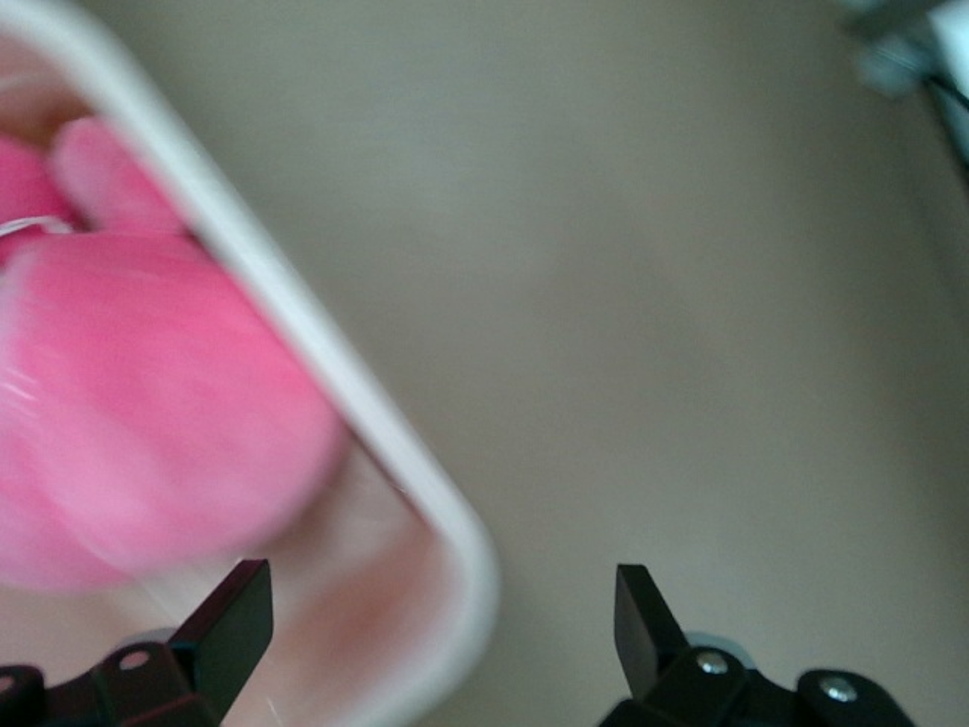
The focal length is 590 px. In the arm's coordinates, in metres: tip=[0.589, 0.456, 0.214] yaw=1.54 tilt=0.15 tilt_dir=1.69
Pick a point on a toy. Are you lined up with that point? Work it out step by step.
Toy: pixel (143, 409)
Spot straight below the gripper: (432, 494)
Offset right in the picture ~ -0.121 m
Offset up in the picture ~ 0.034 m
Picture right, in the arm's axes = (cos(yaw), sin(yaw)) = (cos(1.54), sin(1.54)) = (0.031, 1.000)
Picture up, in the arm's axes = (-sin(yaw), cos(yaw)) = (-1.000, 0.031)
Move = offset right * picture right + offset up * picture up = -0.121 * (0.031, 1.000) + 0.034 * (-1.000, 0.031) = (-0.038, -0.120) m
Target = tip + move = (0.589, 0.456) + (-0.038, -0.120) = (0.551, 0.336) m
Length of the move = sqrt((-0.038)**2 + (-0.120)**2) = 0.126 m
Lined up (within 0.02 m)? 0.126 >= 0.02, so no
